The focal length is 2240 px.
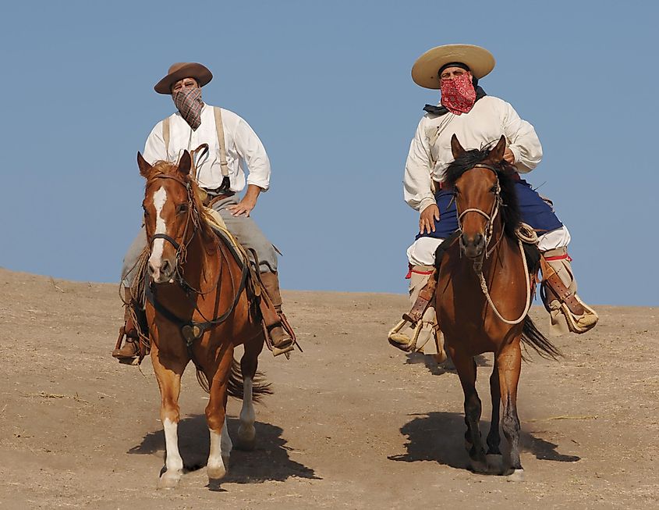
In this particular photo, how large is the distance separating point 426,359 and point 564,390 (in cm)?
378

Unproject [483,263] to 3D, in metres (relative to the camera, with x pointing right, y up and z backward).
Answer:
(1.18, -0.07, -17.12)

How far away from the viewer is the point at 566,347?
99.5 ft

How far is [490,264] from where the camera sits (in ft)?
56.3

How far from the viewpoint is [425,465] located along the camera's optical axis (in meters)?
18.4

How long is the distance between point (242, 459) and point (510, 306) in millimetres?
2953

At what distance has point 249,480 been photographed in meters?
16.9

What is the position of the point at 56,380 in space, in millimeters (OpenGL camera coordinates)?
(-2724, -1253, -22375)

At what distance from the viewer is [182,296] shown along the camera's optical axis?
1580 centimetres

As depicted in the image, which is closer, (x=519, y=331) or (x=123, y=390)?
(x=519, y=331)

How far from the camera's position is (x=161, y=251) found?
47.4 feet

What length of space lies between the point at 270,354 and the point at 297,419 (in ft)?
24.9

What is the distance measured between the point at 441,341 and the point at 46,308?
1392 centimetres

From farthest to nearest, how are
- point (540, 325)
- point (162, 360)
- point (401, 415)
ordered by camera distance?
point (540, 325), point (401, 415), point (162, 360)

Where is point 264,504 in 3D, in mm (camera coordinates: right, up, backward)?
(-436, -1678, -15117)

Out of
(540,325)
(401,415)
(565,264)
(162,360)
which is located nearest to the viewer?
(162,360)

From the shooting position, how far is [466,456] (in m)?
19.4

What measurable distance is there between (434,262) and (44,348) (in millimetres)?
8624

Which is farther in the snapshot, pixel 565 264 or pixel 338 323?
pixel 338 323

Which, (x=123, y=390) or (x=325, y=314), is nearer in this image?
(x=123, y=390)

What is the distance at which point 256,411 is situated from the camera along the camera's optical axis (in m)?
22.1

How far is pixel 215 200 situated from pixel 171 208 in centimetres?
339

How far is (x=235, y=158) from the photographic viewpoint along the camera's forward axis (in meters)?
18.6
